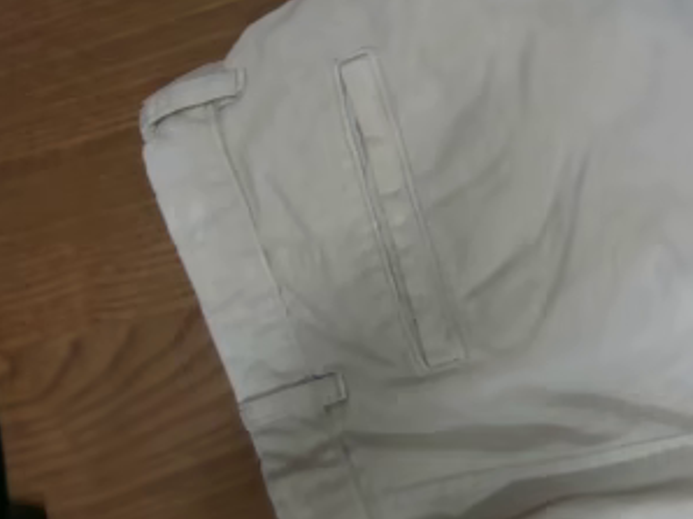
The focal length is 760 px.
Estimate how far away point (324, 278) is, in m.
0.354
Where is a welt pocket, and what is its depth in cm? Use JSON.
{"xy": [415, 275], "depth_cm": 34.9}
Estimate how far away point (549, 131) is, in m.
0.338
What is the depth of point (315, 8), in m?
0.345
